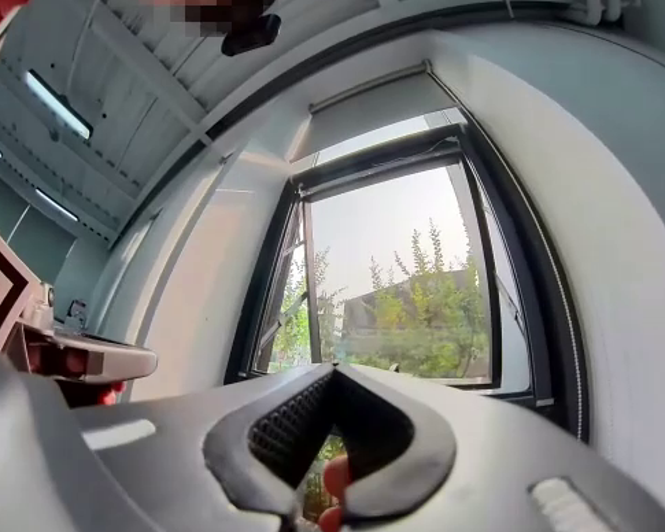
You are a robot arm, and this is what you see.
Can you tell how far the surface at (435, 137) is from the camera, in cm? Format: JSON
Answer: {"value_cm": 59.9}
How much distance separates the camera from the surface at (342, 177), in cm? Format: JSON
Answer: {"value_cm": 78.0}
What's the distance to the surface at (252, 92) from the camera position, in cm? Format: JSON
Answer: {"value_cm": 117.7}
